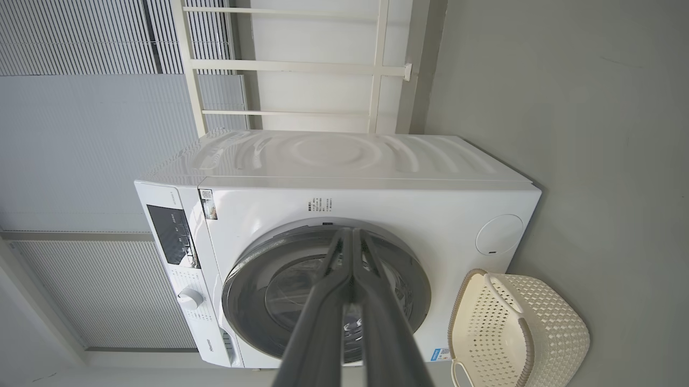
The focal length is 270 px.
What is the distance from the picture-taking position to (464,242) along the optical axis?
0.552 meters

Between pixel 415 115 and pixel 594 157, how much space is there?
75.7 centimetres

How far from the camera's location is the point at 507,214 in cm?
52.4

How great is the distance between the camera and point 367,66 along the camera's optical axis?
1.097 metres

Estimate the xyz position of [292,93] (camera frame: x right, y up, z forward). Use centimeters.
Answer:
(-23.1, 44.0, 117.1)

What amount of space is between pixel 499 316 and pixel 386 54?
1087mm

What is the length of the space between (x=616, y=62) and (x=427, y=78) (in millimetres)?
733

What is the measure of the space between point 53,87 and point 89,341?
76.58 inches

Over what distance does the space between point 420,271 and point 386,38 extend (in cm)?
103.8

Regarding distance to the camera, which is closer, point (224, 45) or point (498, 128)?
point (498, 128)

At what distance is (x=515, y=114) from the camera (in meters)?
0.619

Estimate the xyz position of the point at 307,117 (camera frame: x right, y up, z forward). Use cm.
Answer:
(-16.8, 34.5, 121.7)

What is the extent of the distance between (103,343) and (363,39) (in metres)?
2.844

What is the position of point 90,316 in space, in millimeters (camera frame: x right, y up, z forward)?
(-1861, -917, 1840)

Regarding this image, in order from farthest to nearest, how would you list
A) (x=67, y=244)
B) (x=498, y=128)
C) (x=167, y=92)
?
(x=67, y=244), (x=167, y=92), (x=498, y=128)

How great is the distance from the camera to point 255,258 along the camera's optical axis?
0.488 meters

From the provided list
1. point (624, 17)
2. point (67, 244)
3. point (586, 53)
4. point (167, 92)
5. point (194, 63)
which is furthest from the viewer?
point (67, 244)

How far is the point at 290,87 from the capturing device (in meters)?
1.162

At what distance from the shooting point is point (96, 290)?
1.731m

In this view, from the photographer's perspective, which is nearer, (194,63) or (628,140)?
(628,140)

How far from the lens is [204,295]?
1.967ft

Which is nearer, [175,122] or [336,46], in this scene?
[336,46]

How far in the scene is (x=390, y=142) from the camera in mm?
737
